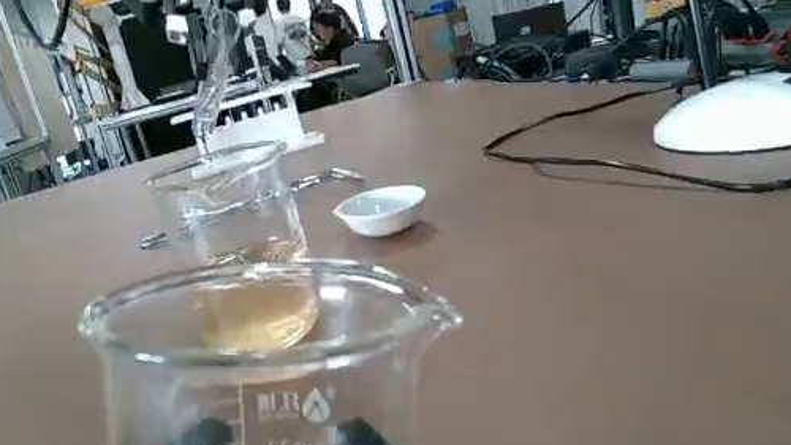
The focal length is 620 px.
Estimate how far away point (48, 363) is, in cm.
38.7
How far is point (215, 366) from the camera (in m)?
0.095
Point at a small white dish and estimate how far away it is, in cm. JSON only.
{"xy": [378, 212], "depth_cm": 45.8}
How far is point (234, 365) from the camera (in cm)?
9.5
